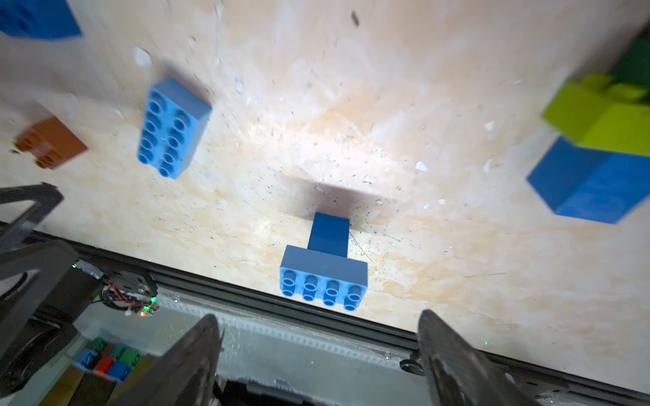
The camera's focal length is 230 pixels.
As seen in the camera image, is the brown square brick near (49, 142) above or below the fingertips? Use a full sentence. The brown square brick near (49, 142) appears above the fingertips in the camera image.
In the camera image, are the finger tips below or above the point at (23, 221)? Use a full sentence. The finger tips appear below the point at (23, 221) in the camera image.
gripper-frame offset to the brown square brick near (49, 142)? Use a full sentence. My fingers reach the brown square brick near (49, 142) once I move 220 millimetres to the left, 41 millimetres up and 119 millimetres forward.
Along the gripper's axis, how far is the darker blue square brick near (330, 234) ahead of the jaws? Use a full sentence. Projected onto the approach axis, the distance from the fingertips to the darker blue square brick near (330, 234) comes to 95 millimetres.
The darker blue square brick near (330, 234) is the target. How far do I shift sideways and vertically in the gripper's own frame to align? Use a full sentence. The gripper should go 9 millimetres to the right and 24 millimetres down.
